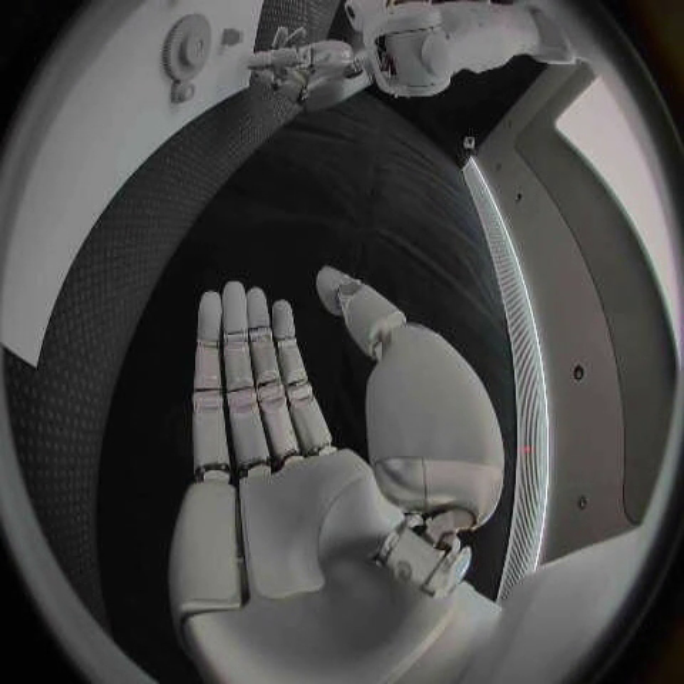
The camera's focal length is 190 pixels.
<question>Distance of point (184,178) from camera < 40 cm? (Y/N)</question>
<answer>Y</answer>
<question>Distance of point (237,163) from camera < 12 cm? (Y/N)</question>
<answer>N</answer>
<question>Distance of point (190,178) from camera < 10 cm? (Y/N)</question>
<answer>N</answer>
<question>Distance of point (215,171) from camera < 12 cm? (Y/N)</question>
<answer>N</answer>
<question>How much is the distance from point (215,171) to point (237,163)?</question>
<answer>7.8 cm</answer>
